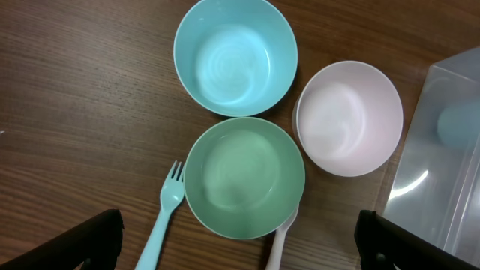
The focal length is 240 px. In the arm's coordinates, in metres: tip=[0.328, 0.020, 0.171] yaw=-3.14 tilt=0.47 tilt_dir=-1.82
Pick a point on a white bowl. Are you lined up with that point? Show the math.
White bowl: pixel (347, 120)
Going straight down, the gripper lands at: (219, 164)
Gap right in the image ~ 0.155 m
Gap up in the image ~ 0.054 m
Image right, in the arm's axes = (cos(yaw), sin(yaw)) = (cos(-3.14), sin(-3.14)) = (-1.000, -0.002)
Image up, in the arm's axes = (-sin(yaw), cos(yaw)) = (0.002, -1.000)
Move = gap right * image right + gap up * image up = 0.155 * (-1.000, -0.002) + 0.054 * (0.002, -1.000) = (-0.155, -0.054) m
New position = tip + move = (0.328, 0.020) + (-0.155, -0.054) = (0.173, -0.034) m
Distance to move = sqrt((-0.155)**2 + (-0.054)**2) = 0.164 m
Lined up (within 0.02 m)? 0.164 >= 0.02, so no
